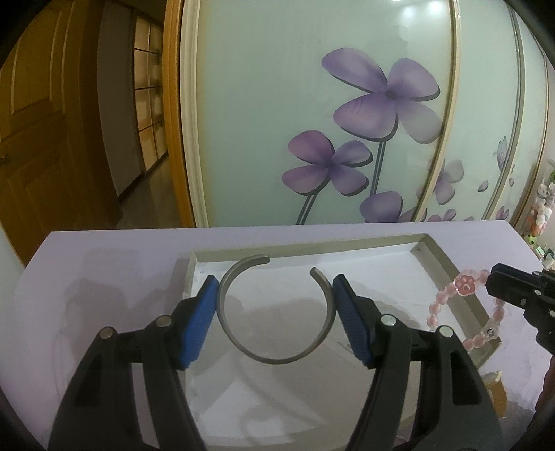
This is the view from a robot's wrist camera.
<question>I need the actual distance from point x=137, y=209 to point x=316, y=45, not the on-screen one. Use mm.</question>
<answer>About 1923 mm.</answer>
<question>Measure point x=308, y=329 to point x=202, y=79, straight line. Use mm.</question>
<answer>About 547 mm.</answer>
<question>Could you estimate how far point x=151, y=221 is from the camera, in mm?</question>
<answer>About 1552 mm.</answer>
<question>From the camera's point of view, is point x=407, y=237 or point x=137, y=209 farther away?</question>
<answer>Point x=137, y=209.</answer>
